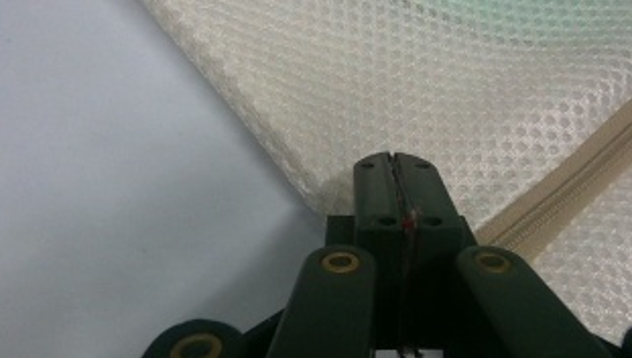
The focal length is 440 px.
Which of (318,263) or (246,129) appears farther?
(246,129)

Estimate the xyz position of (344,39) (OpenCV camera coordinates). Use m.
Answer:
(0.009, -0.042, 0.134)

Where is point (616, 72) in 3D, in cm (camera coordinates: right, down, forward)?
(9.2, -3.3, 12.7)

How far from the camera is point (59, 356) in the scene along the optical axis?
0.330ft

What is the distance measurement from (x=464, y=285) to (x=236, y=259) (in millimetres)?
61

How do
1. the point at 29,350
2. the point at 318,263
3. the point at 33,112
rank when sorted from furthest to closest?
the point at 33,112 > the point at 29,350 > the point at 318,263

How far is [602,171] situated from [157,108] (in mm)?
119

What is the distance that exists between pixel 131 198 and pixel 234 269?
3.2cm

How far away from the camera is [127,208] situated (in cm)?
11.3

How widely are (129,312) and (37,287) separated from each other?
0.071 ft

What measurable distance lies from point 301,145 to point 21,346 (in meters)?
0.077

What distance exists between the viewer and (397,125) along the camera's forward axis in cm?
11.6

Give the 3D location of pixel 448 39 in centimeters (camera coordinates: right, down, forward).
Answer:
(4.2, -4.4, 13.7)

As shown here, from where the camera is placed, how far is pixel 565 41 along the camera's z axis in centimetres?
13.6

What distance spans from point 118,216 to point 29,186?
24mm

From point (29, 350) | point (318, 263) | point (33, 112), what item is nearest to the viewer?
point (318, 263)

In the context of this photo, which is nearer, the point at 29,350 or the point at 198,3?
the point at 29,350

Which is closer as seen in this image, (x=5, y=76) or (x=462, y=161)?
(x=462, y=161)

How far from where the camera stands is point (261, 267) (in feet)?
0.357

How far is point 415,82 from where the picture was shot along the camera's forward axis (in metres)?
0.130

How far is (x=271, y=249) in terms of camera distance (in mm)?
110

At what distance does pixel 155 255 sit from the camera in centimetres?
10.9

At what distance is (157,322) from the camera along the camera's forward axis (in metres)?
0.104
